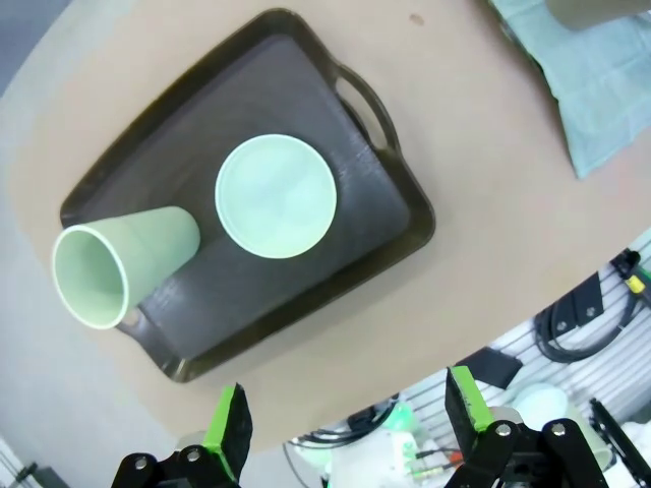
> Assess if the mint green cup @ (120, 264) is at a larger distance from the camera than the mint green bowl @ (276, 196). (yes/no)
No
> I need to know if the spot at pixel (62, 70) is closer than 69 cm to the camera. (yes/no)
Yes
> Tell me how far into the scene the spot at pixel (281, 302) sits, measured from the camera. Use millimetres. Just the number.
419
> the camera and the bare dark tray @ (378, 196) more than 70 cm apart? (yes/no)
No
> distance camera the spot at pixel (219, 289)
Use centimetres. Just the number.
42.3
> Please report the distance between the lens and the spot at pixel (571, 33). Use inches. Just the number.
11.5
